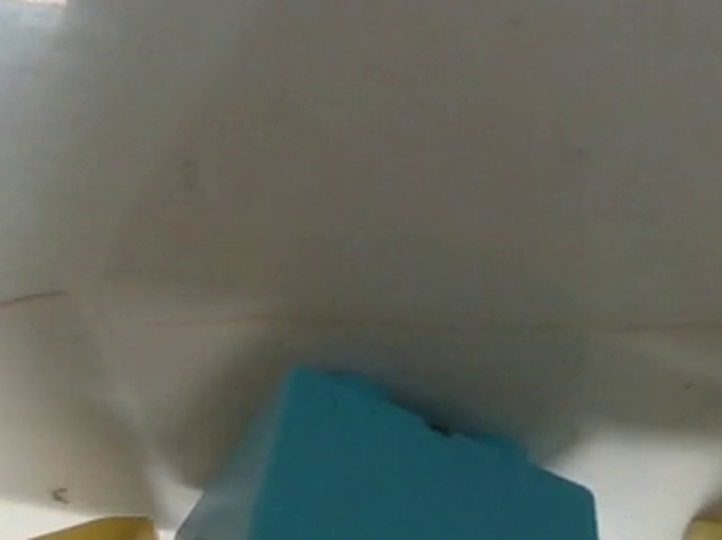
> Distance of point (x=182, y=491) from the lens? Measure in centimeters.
I'd estimate 9.5 cm.
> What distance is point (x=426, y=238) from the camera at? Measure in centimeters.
I'd say 6.8 cm.
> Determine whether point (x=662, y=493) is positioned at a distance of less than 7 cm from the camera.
nope
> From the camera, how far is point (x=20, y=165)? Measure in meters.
It's 0.068 m away.
